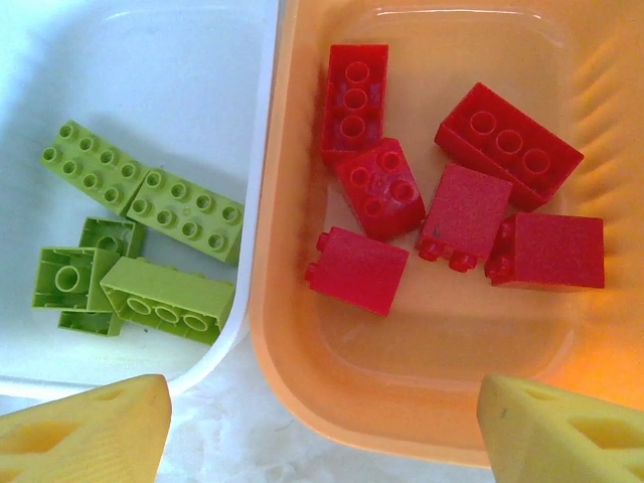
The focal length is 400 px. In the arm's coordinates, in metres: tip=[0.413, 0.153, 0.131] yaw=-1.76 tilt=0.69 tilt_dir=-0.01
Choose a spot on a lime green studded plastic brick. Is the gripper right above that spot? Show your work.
Lime green studded plastic brick: at (78, 156)
Going straight down, the gripper lands at: (354, 363)
Error right in the picture ~ -0.154 m
Error up in the picture ~ 0.114 m
Picture right, in the arm's axes = (cos(yaw), sin(yaw)) = (cos(-1.76), sin(-1.76)) = (-0.188, -0.982)
Picture up, in the arm's axes = (-sin(yaw), cos(yaw)) = (0.982, -0.188)
Move = error right * picture right + error up * picture up = -0.154 * (-0.188, -0.982) + 0.114 * (0.982, -0.188) = (0.141, 0.130) m
Goal = tip + move = (0.413, 0.153) + (0.141, 0.130) = (0.554, 0.283) m
Distance to move = sqrt(0.141**2 + 0.130**2) = 0.192 m
Lined up (within 0.02 m)? 0.192 >= 0.02, so no
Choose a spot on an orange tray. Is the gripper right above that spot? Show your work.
Orange tray: at (385, 384)
Going straight down, the gripper lands at: (354, 363)
Error right in the picture ~ 0.015 m
Error up in the picture ~ -0.010 m
Picture right, in the arm's axes = (cos(yaw), sin(yaw)) = (cos(-1.76), sin(-1.76)) = (-0.188, -0.982)
Picture up, in the arm's axes = (-sin(yaw), cos(yaw)) = (0.982, -0.188)
Move = error right * picture right + error up * picture up = 0.015 * (-0.188, -0.982) + (-0.010) * (0.982, -0.188) = (-0.013, -0.013) m
Goal = tip + move = (0.413, 0.153) + (-0.013, -0.013) = (0.400, 0.140) m
Distance to move = sqrt((-0.013)**2 + (-0.013)**2) = 0.018 m
Lined up (within 0.02 m)? 0.018 < 0.02, so yes
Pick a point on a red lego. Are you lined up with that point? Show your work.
Red lego: at (486, 135)
Going straight down, the gripper lands at: (354, 363)
Error right in the picture ~ 0.068 m
Error up in the picture ~ 0.111 m
Picture right, in the arm's axes = (cos(yaw), sin(yaw)) = (cos(-1.76), sin(-1.76)) = (-0.188, -0.982)
Picture up, in the arm's axes = (-sin(yaw), cos(yaw)) = (0.982, -0.188)
Move = error right * picture right + error up * picture up = 0.068 * (-0.188, -0.982) + 0.111 * (0.982, -0.188) = (0.096, -0.088) m
Goal = tip + move = (0.413, 0.153) + (0.096, -0.088) = (0.509, 0.065) m
Distance to move = sqrt(0.096**2 + (-0.088)**2) = 0.130 m
Lined up (within 0.02 m)? 0.130 >= 0.02, so no
